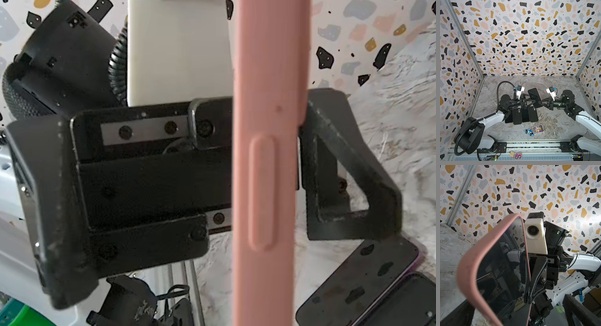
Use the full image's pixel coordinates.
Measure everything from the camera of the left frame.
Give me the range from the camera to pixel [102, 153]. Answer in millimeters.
roughly 178 mm
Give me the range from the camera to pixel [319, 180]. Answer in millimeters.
roughly 177 mm
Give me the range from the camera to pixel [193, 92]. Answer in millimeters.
roughly 185 mm
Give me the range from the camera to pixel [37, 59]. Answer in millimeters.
roughly 234 mm
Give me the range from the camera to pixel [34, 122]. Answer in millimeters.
roughly 155 mm
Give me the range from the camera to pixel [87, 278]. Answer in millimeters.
roughly 141 mm
